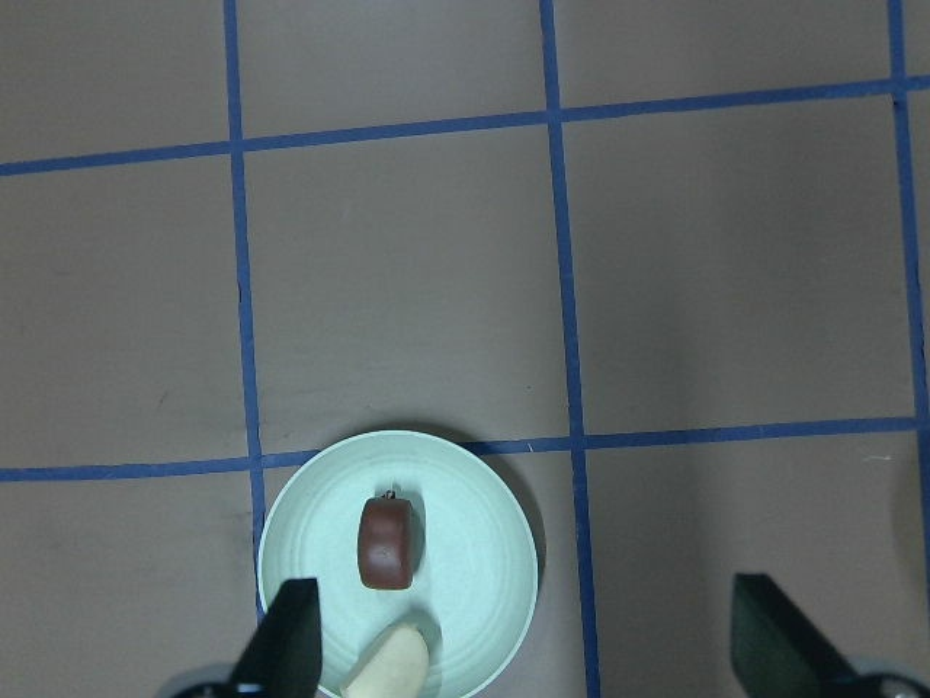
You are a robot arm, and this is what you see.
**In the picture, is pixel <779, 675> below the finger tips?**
yes

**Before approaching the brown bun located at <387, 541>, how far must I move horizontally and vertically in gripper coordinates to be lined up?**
left: 2.7 inches / down: 4.1 inches

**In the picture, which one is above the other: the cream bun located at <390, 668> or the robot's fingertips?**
the robot's fingertips

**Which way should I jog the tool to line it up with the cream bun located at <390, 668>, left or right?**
left

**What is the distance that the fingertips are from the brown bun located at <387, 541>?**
12.5 inches

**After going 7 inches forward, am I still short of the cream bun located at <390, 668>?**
yes

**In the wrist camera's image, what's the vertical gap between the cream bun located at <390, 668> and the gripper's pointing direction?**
down: 7.5 inches

